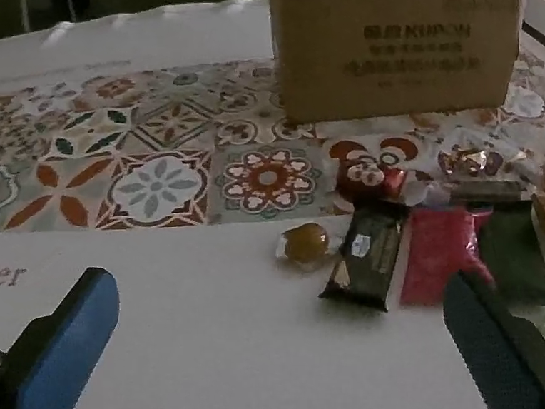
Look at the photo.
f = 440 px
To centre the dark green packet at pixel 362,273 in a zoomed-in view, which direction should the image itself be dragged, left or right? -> left
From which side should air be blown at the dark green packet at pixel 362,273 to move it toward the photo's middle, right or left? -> right
